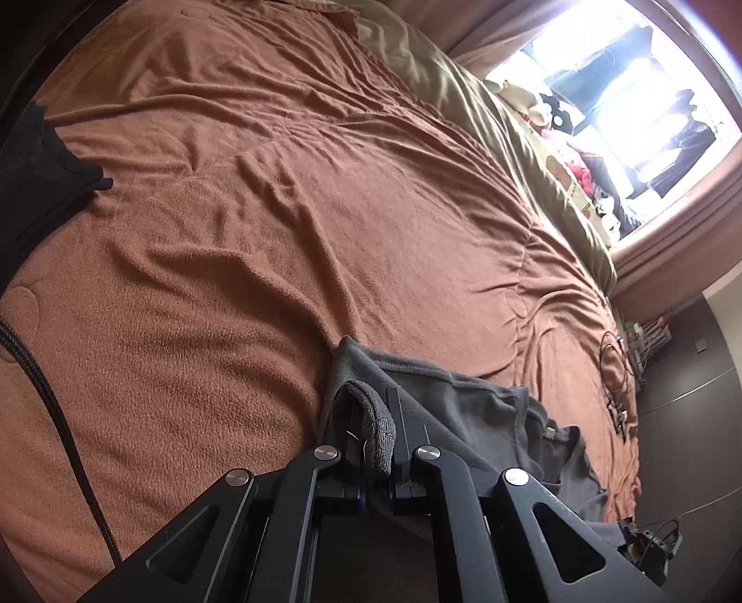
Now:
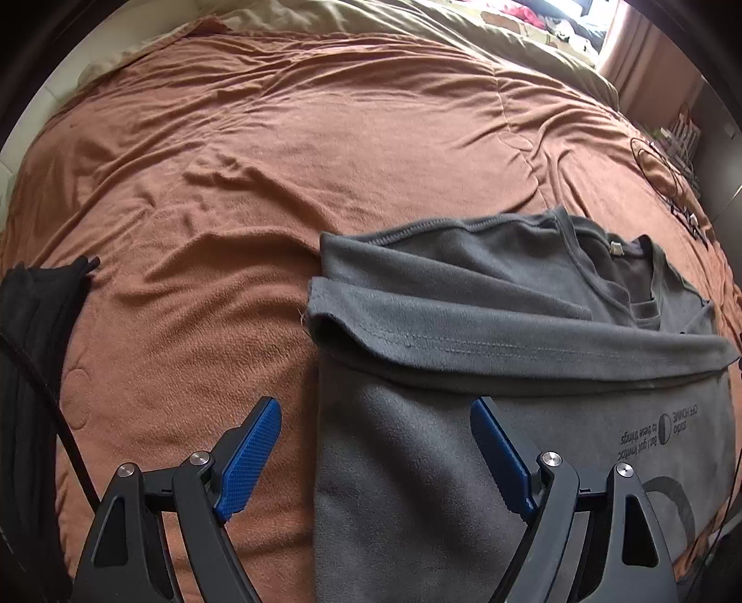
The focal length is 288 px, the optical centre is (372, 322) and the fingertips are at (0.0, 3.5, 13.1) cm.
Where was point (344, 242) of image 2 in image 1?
[360, 355]
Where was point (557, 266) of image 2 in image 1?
[500, 436]
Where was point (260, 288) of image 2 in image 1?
[267, 354]
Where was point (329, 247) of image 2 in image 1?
[347, 354]
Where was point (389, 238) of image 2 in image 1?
[393, 365]
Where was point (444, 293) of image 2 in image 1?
[416, 437]
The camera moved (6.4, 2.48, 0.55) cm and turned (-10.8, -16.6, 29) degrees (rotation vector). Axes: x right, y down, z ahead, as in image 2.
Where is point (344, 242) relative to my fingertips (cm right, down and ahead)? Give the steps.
Match in image 1: (360, 355)
Lens distortion: small
With the camera's turn undone = (360, 355) rotated by (10.8, 16.6, -29) degrees = (446, 283)
Parallax in x = 446 - 344 = 102 px
Pixels from centre = 446 - 372 = 74 px
Depth = (focal length * move right - pixels from centre * move ahead) / parallax = (288 * 6.4 - 74 * 0.55) / 102 = (1843.2 - 40.7) / 102 = 1802.5 / 102 = 17.7 cm
Right of the camera = (x - centre x) * depth / focal length = (344 - 372) * 17.7 / 288 = -1.7 cm
Down from the camera = (y - centre y) * depth / focal length = (242 - 322) * 17.7 / 288 = -4.9 cm
From the fingertips = (right, down, depth) - fingertips = (-1.7, -4.9, 17.7) - (0.0, 3.5, 13.1) = (-1.7, -8.4, 4.6) cm
If I closed now, would that point be between the fingertips? no
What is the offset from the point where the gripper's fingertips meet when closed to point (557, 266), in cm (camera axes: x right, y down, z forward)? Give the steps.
Match in image 1: (500, 436)
Lens distortion: noticeable, but triangulation still works here
With the camera's turn undone = (500, 436) rotated by (10.8, 16.6, -29) degrees = (644, 285)
Parallax in x = 644 - 557 = 87 px
Pixels from centre = 644 - 372 = 272 px
Depth = (focal length * move right - pixels from centre * move ahead) / parallax = (288 * 6.4 - 272 * 0.55) / 87 = (1843.2 - 149.6) / 87 = 1693.6 / 87 = 19.5 cm
Right of the camera ~ 15.1 cm
Down from the camera ~ -4.5 cm
From the fingertips = (right, down, depth) - fingertips = (15.1, -4.5, 19.5) - (0.0, 3.5, 13.1) = (15.1, -8.0, 6.4) cm
If I closed now, would that point be between the fingertips? no
